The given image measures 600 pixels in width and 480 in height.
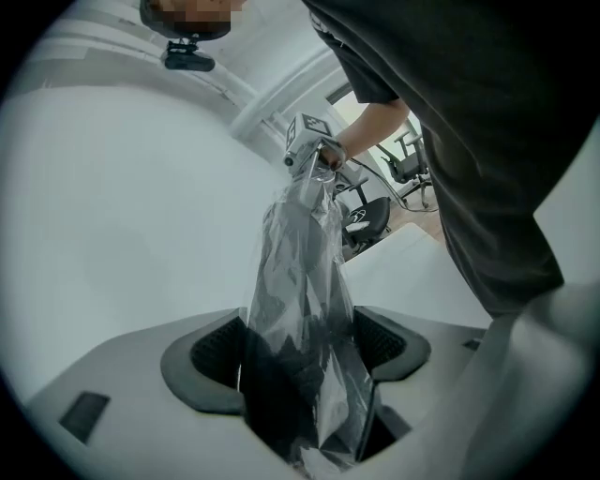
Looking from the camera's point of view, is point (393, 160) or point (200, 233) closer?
point (200, 233)

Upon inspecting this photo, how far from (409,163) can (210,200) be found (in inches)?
80.51

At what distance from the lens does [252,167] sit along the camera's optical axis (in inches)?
50.83

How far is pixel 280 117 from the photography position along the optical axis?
1.486m

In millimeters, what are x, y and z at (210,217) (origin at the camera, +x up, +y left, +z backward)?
(93, 392, -553)

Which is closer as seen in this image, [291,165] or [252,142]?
[291,165]

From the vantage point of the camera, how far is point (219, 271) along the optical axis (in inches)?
18.09

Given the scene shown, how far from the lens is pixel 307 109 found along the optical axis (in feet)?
5.111

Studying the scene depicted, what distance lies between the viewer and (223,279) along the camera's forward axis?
451 mm

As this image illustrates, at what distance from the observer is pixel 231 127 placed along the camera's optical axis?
132.1 cm

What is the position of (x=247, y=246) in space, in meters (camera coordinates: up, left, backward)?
(-0.032, 0.253, -0.645)

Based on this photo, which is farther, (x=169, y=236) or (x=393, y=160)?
(x=393, y=160)

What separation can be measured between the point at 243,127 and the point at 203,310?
190.0 centimetres

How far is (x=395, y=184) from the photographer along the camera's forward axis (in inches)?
80.74

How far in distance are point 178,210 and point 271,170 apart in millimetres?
1557

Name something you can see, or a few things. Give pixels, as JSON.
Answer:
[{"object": "plastic bag", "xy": [299, 233]}, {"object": "dark footwear", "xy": [282, 381]}]

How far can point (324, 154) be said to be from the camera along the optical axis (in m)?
0.195

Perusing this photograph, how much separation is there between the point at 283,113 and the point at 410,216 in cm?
212.2
